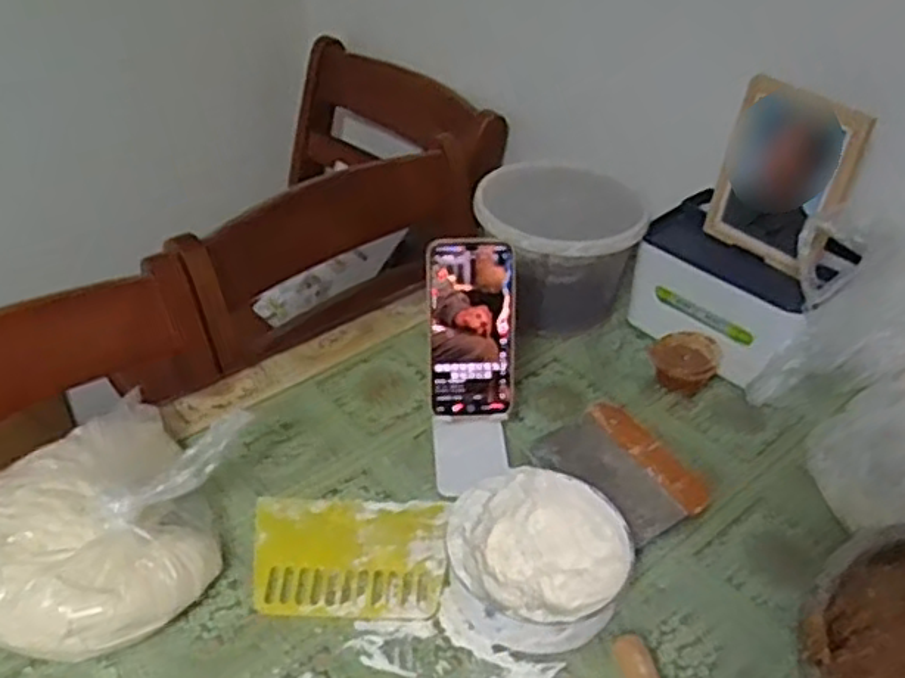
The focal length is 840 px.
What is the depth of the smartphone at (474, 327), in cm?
74.6
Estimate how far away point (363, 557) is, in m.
0.688
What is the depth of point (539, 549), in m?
0.623
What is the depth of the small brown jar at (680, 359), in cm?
88.4
